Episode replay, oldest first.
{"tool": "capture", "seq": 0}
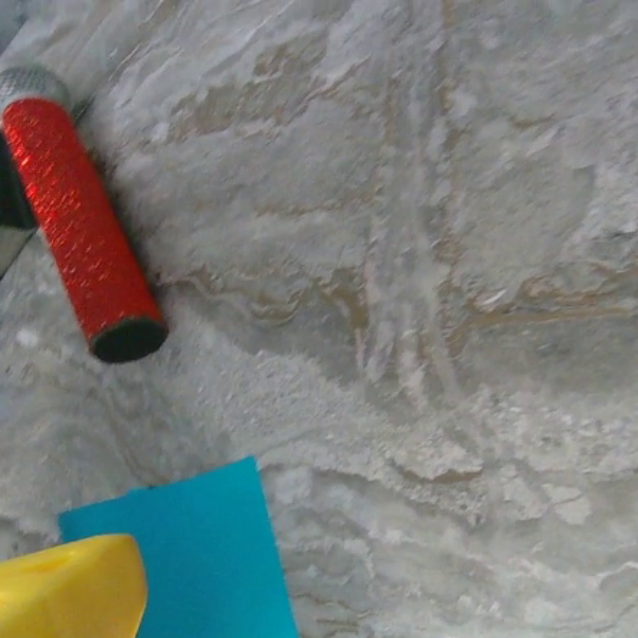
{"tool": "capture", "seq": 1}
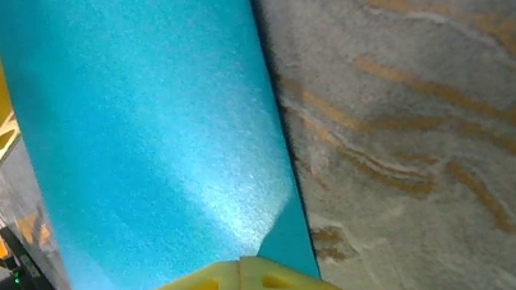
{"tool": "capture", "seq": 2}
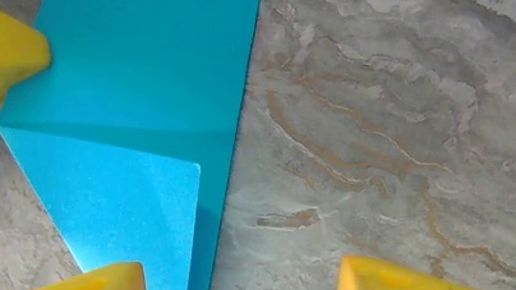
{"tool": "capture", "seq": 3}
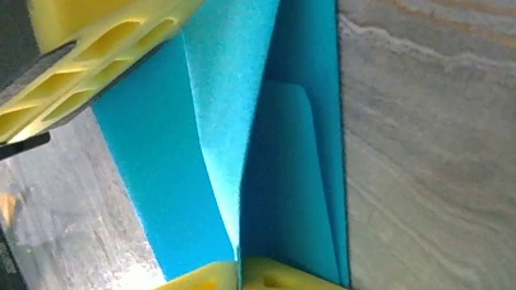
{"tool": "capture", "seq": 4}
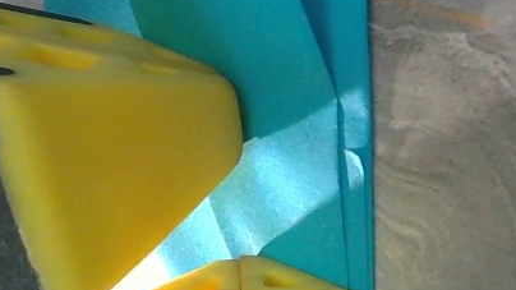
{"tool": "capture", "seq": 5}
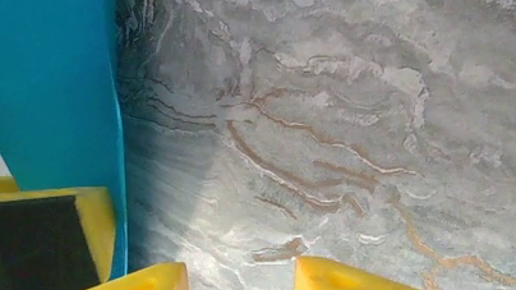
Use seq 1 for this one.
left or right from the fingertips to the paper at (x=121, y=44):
left
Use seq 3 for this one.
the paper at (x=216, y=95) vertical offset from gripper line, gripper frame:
up: 3.2cm
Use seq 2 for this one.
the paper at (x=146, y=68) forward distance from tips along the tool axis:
12.5cm
